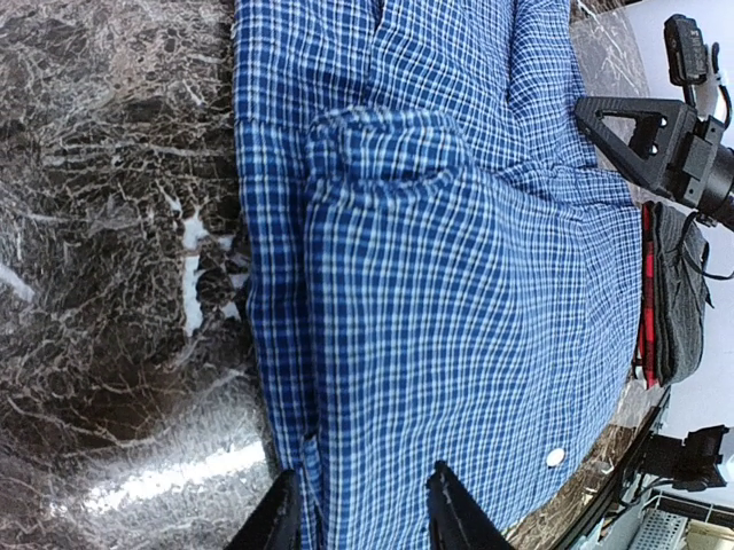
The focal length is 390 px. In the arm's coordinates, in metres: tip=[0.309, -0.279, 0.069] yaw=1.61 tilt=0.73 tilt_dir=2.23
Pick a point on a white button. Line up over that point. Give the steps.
White button: pixel (556, 457)
Going straight down, the gripper lands at: (291, 431)
Offset right in the picture ≈ 0.170 m
Offset up in the picture ≈ -0.068 m
Picture right, in the arm's axes = (cos(yaw), sin(yaw)) = (cos(1.61), sin(1.61)) = (-0.039, 0.999)
Picture up, in the arm's axes = (-sin(yaw), cos(yaw)) = (-0.999, -0.039)
Move = offset right × picture right + offset up × picture up = 0.170 × (-0.039, 0.999) + (-0.068) × (-0.999, -0.039) = (0.061, 0.172) m
Target = tip + move = (0.309, -0.279) + (0.061, 0.172) = (0.370, -0.107) m
Length of the move = √(0.061² + 0.172²) = 0.182 m
Already lined up (within 0.02 m)? 0.182 ≥ 0.02, so no
